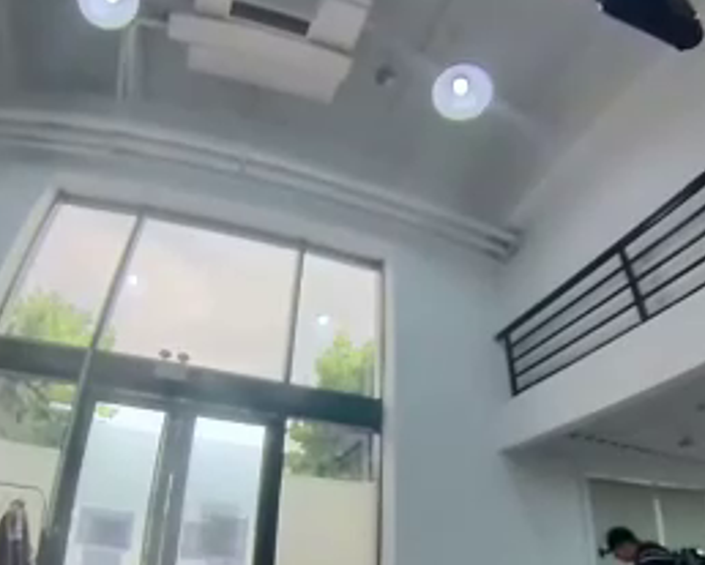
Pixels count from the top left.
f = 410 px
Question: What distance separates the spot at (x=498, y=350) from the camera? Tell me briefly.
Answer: Looks like 13.9 ft.

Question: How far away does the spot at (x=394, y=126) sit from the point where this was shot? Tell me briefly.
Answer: It's 15.7 ft away.

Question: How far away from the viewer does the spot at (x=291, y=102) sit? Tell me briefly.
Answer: 14.8 ft from the camera.

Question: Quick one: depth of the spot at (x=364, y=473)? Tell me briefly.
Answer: Estimated at 10.4 ft.

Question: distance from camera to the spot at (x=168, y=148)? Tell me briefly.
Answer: Somewhere near 12.4 ft.

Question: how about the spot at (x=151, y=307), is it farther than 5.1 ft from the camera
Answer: yes

